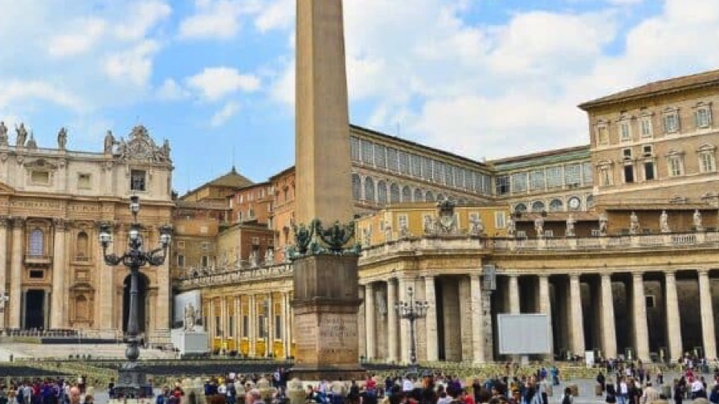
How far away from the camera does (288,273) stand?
202 feet

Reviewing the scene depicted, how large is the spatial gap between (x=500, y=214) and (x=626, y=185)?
1368 cm

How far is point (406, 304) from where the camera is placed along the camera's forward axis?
41760 mm

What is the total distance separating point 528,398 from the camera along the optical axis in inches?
1059

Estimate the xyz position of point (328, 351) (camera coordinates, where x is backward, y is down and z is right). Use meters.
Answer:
(-21.50, 3.12, -0.65)

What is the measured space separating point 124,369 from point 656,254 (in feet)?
119

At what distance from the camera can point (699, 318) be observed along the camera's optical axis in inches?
2257

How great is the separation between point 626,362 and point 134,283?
31.1 metres

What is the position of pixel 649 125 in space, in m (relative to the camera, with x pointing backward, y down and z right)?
(-65.92, -4.87, 18.29)

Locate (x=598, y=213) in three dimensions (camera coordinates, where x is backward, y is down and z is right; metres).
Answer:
(-55.69, 0.57, 12.70)

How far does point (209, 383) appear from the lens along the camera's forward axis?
2413 centimetres

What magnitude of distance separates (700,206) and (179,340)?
31.7 metres

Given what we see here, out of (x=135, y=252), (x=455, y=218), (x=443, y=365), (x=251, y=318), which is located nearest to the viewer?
(x=135, y=252)

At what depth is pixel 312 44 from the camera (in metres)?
21.9

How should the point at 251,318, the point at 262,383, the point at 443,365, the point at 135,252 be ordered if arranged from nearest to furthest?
the point at 135,252, the point at 262,383, the point at 443,365, the point at 251,318

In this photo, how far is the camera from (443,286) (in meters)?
51.0

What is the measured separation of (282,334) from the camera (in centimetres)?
6194

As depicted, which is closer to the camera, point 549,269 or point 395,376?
point 395,376

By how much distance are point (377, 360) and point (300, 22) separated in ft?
102

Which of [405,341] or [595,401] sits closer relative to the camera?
[595,401]

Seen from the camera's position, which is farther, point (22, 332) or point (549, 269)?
point (22, 332)

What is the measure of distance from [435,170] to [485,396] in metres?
65.0

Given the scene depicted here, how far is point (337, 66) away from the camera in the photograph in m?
22.0
